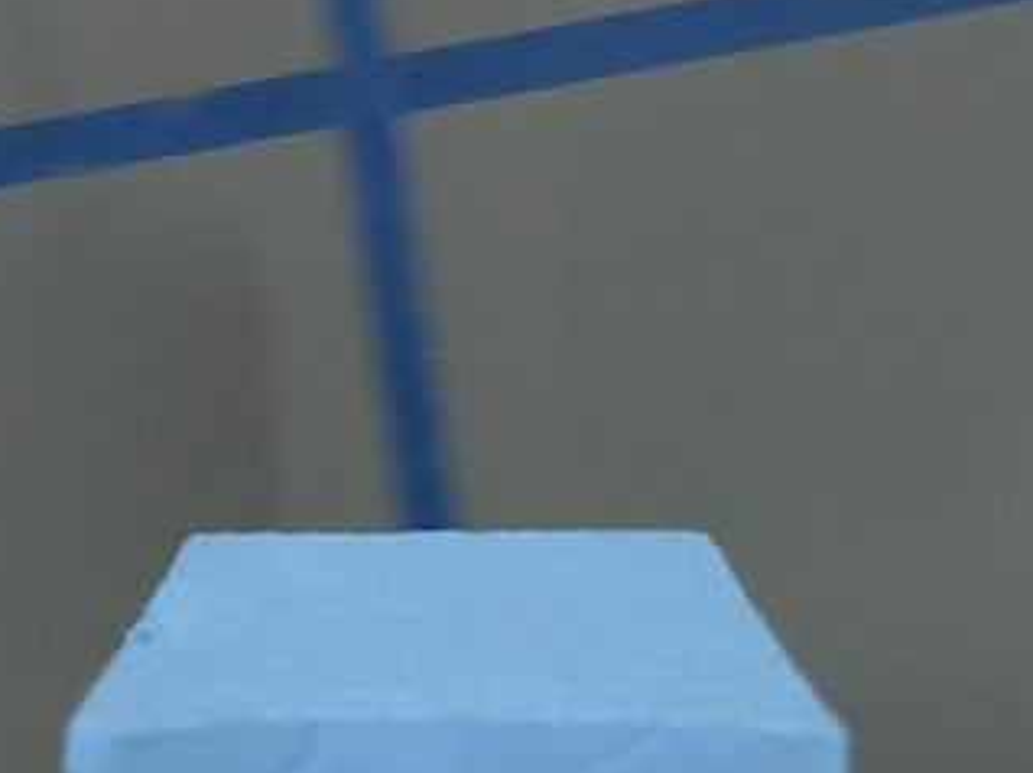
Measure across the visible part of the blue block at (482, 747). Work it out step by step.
Physical span ≈ 6.0 cm
Endpoints: (69, 747), (846, 747)
Span in pixels = 846 − 69 = 777 px
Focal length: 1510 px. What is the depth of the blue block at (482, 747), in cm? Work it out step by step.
Distance = focal length × physical span ÷ span in pixels = 1510 × 6.0 ÷ 777 = 11.7 cm
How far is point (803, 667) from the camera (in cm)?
25.0
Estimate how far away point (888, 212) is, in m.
0.252
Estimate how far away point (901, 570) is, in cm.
25.0
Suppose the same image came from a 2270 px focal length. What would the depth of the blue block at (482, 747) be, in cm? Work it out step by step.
Distance = focal length × physical span ÷ span in pixels = 2270 × 6.0 ÷ 777 = 17.5 cm
